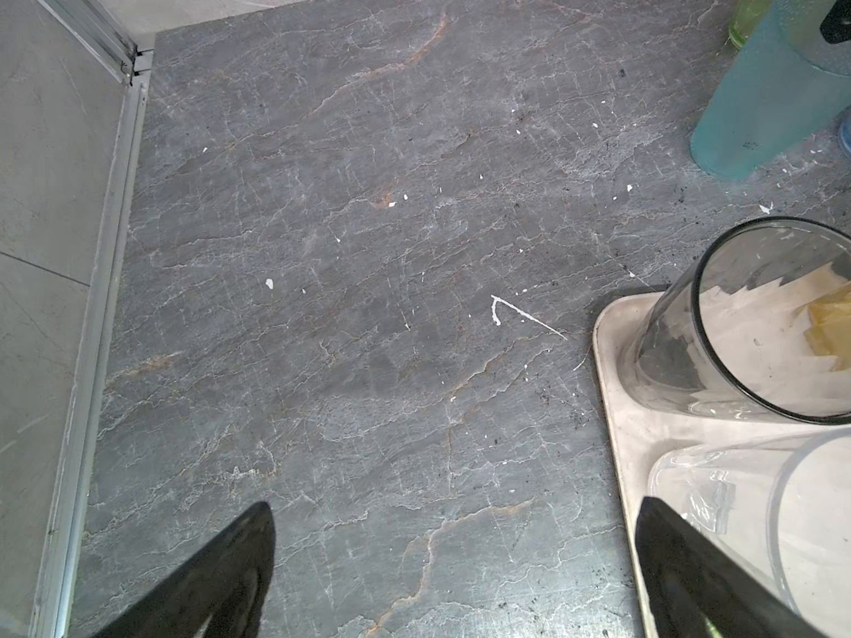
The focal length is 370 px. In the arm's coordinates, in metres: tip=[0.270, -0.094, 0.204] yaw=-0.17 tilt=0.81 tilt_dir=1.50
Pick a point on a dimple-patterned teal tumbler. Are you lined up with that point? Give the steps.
Dimple-patterned teal tumbler: pixel (794, 79)
Spot straight below the gripper: (478, 479)
Gap right in the image ≈ 0.206 m
Gap up in the image ≈ 0.221 m
Image right, in the arm's axes = (cos(yaw), sin(yaw)) = (cos(-0.17), sin(-0.17)) = (0.986, -0.169)
Image up, in the arm's axes = (-sin(yaw), cos(yaw)) = (0.169, 0.986)
Move = gap right × image right + gap up × image up = 0.206 × (0.986, -0.169) + 0.221 × (0.169, 0.986) = (0.240, 0.183) m
Goal = tip + move = (0.270, -0.094) + (0.240, 0.183) = (0.510, 0.089) m
Length of the move = √(0.240² + 0.183²) = 0.302 m
Lined up (within 0.02 m)? 0.302 ≥ 0.02, so no
